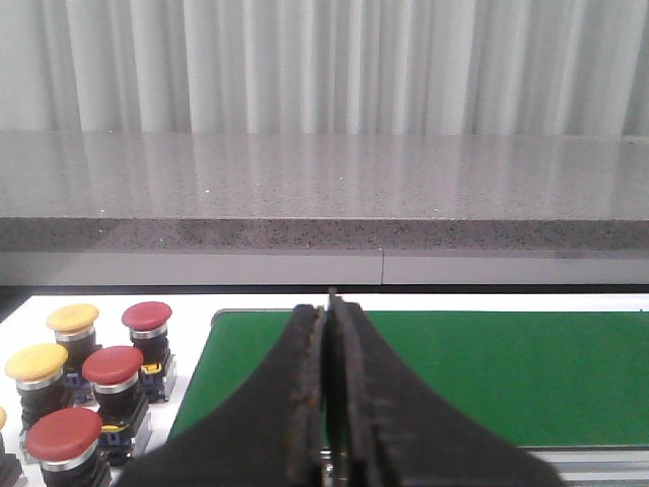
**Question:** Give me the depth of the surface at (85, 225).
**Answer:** 56.5 centimetres.

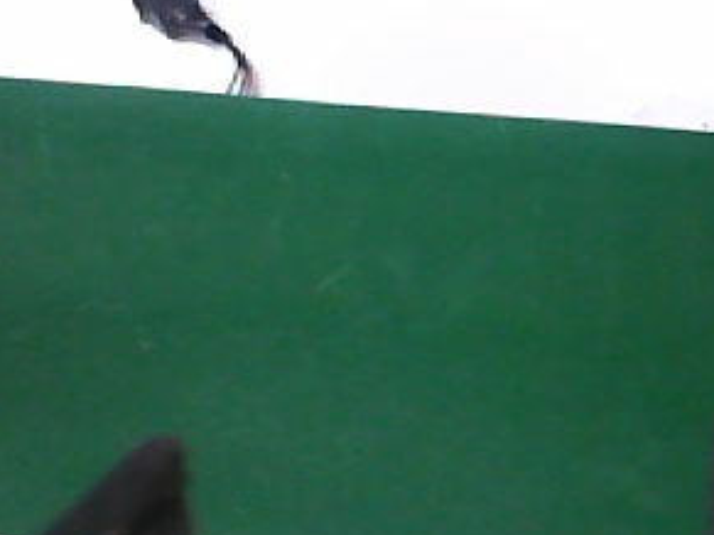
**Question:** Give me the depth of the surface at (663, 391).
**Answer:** 30.8 centimetres.

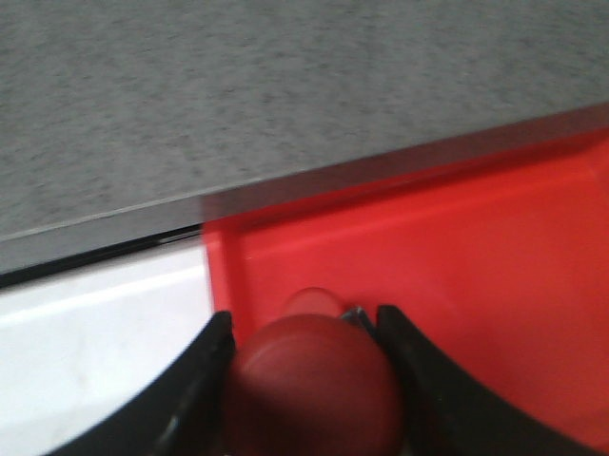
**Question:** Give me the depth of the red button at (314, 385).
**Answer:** 8.8 centimetres.

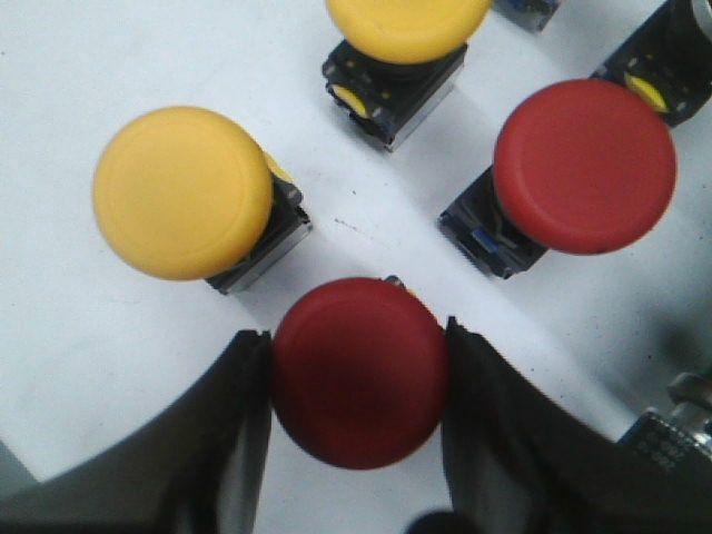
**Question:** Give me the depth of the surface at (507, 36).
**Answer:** 19.7 centimetres.

